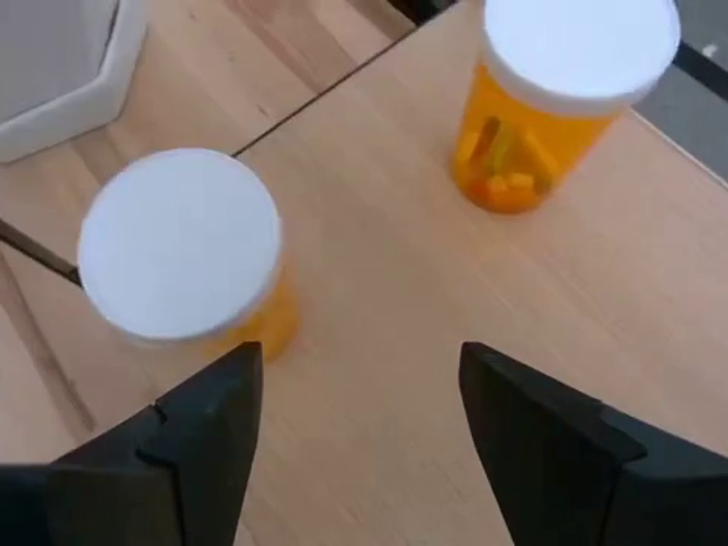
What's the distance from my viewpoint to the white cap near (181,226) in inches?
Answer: 4.3
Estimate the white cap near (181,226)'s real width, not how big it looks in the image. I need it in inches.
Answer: 1.8
